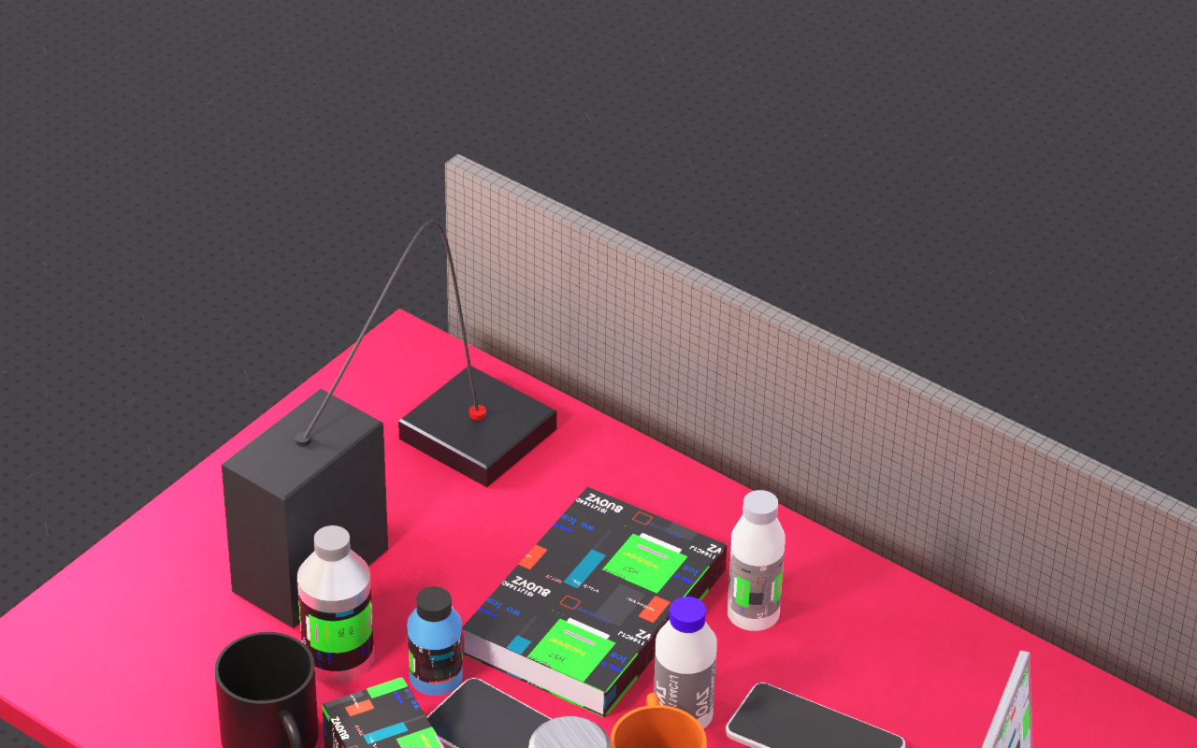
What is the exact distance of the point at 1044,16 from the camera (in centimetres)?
481.1

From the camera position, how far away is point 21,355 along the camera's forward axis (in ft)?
13.682

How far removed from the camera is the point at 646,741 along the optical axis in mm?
2634

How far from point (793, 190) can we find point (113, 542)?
180.9cm

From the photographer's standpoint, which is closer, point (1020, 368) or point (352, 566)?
point (352, 566)

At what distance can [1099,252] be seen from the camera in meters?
4.372

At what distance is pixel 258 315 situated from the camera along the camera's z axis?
13.914 feet

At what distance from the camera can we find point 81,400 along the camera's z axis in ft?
13.465

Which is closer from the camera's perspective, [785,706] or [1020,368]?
[785,706]

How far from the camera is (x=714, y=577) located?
282.7cm

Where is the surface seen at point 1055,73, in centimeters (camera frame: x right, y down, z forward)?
(68.0, -44.7, 469.7)

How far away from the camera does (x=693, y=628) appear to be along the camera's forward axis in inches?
103.38

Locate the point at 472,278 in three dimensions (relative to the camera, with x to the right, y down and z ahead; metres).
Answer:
(-0.126, -0.096, 3.167)

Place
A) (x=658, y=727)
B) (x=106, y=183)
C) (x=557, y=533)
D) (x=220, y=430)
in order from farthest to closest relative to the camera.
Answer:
1. (x=106, y=183)
2. (x=220, y=430)
3. (x=557, y=533)
4. (x=658, y=727)

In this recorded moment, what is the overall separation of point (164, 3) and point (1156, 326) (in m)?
1.595

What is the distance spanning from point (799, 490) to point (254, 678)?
60.8 centimetres

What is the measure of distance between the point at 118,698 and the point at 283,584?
0.172m
